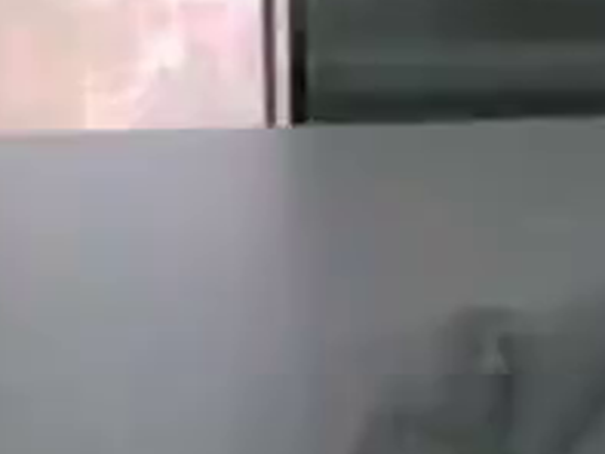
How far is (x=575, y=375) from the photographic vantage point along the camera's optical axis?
0.981ft

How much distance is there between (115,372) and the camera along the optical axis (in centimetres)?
30.4

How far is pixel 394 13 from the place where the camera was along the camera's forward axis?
4.402 ft

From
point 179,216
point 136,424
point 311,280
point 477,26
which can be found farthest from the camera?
point 477,26

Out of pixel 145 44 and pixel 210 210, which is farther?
pixel 145 44

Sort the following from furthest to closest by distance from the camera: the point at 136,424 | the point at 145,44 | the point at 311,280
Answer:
1. the point at 145,44
2. the point at 311,280
3. the point at 136,424

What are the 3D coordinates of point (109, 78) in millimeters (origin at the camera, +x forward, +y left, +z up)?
(1685, 322, 245)

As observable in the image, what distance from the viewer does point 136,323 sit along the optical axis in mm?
338

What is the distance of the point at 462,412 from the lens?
281mm

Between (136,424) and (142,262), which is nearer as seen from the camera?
(136,424)

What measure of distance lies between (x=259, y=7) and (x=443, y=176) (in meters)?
1.206

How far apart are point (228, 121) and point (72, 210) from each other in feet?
4.151

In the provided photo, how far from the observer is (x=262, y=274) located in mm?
377

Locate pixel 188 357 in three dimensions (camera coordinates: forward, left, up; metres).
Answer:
(0.313, 0.035, -0.041)

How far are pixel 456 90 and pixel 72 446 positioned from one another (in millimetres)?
908

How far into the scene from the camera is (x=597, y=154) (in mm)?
527

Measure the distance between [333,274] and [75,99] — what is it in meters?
1.398

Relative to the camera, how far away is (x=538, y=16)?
133.7cm

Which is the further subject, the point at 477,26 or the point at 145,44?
the point at 145,44

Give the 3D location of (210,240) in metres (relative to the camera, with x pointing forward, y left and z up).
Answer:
(0.410, 0.037, -0.006)

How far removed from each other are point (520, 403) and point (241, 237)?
16.2 cm

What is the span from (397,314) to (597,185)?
17.8 cm

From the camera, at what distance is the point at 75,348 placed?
12.62 inches
